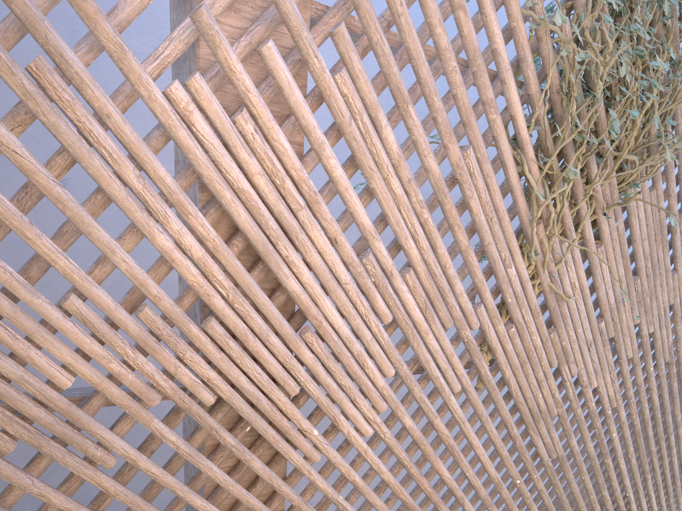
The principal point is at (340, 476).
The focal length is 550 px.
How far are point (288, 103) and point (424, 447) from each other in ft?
3.20

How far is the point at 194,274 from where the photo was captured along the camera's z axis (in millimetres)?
1084

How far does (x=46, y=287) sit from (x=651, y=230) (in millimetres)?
2395

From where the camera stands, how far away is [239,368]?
1.32 m

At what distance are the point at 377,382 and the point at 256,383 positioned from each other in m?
0.37

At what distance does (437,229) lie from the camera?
1.42 meters

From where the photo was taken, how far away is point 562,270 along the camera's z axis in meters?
1.80

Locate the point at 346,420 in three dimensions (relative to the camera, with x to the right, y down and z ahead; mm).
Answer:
(15, -150, 1481)

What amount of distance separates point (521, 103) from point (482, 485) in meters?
1.17

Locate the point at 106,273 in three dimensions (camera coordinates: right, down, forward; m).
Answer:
(-0.45, -0.39, 1.04)

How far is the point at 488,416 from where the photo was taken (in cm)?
186

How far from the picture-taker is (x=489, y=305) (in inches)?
64.9

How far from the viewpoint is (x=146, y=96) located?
928 mm

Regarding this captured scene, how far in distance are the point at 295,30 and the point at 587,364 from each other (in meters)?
1.56

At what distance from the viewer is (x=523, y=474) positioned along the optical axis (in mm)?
2258

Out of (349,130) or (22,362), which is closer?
(22,362)

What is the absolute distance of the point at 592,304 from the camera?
1985mm

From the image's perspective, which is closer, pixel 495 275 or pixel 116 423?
pixel 116 423

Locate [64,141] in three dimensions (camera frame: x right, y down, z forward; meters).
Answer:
(-0.45, -0.54, 0.88)

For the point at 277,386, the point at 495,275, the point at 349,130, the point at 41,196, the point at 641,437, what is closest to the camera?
the point at 41,196

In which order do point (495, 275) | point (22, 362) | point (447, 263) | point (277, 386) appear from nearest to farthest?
point (22, 362) → point (277, 386) → point (447, 263) → point (495, 275)

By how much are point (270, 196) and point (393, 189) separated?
0.33 meters
